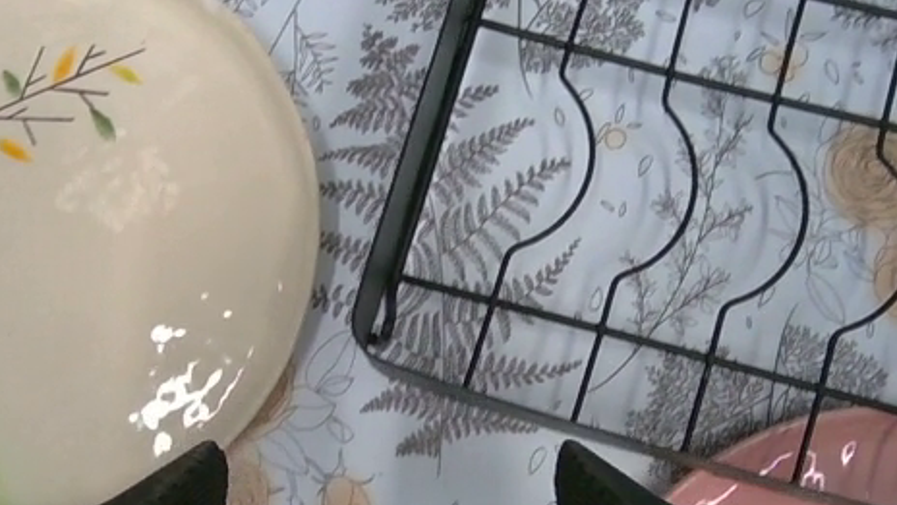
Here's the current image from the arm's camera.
Query: If someone blew on the rack seen at (x=662, y=382) from the side facing the middle of the photo, which way would it drift in the image, right or left?
Result: right
Query: If this image were split down the middle into two tiles, which tile would hold the part of the pink plate seen at (x=865, y=449), left or right?
Result: right
Query: Which half of the picture (left or right) would you mask so that the part of the rack seen at (x=662, y=382) disappears?
Result: right
Query: To bring the pink plate seen at (x=865, y=449) to the middle of the view, should the viewport pan left or right?
Result: right
